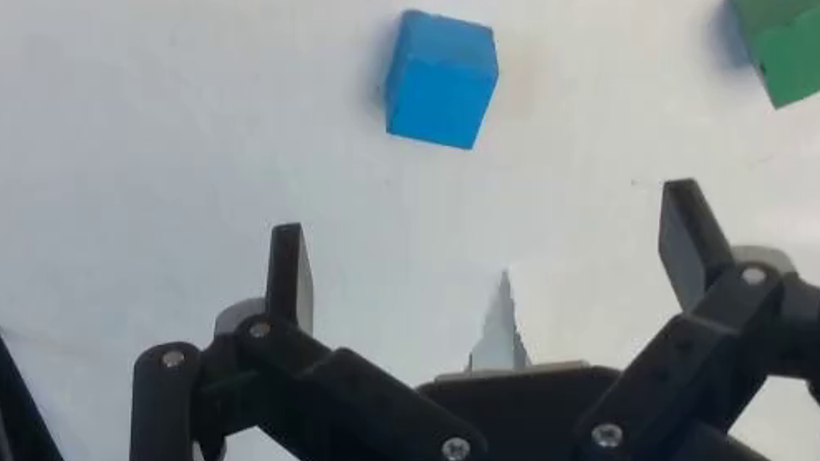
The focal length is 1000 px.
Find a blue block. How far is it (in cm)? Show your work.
Location: (443, 78)
Opposite edges: (427, 141), (454, 19)
Apparent span = √((454 − 427)² + (141 − 19)²) = 125 px
True span ≈ 6.7 cm
Distance from the camera = focal length × true span / apparent span = 1000 × 6.7 / 125 = 53.6 cm
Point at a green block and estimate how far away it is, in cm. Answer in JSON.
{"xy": [797, 29], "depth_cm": 50.5}
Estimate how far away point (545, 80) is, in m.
0.585
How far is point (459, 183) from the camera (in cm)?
63.9
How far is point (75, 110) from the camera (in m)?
0.604
